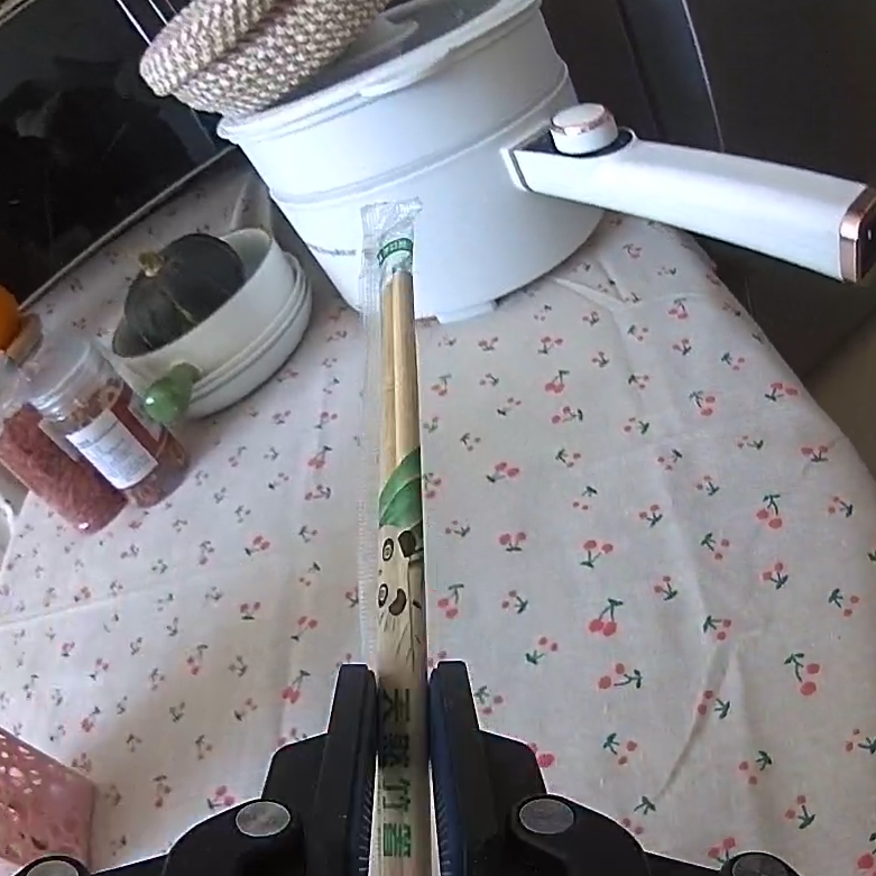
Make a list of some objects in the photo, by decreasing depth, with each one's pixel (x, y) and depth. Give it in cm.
1. dark green pumpkin: [177, 287]; 46.1 cm
2. white bowl: [261, 303]; 45.9 cm
3. glass jar: [80, 398]; 40.8 cm

